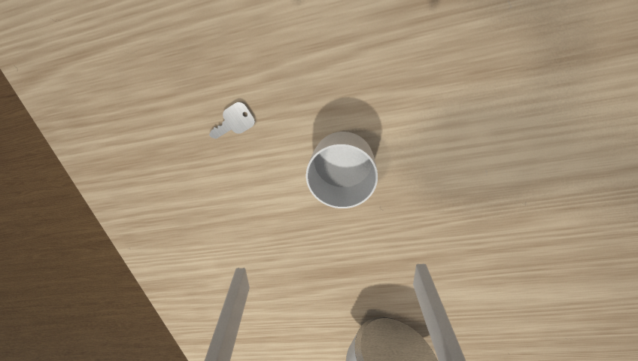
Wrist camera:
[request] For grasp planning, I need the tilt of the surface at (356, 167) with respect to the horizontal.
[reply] 0 deg
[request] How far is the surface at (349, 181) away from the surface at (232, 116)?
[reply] 10.4 centimetres
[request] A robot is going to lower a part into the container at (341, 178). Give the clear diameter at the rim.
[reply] 4.8 centimetres
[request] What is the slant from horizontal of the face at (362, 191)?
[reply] 88 deg
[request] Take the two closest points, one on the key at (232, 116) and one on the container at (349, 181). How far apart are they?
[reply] 5.0 centimetres
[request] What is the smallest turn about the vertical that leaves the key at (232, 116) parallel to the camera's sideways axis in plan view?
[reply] 31 deg
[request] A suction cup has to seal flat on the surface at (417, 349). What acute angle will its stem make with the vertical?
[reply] 90 deg
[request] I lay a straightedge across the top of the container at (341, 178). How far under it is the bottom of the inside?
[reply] 2.8 centimetres
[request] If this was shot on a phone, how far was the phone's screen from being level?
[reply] 28 deg
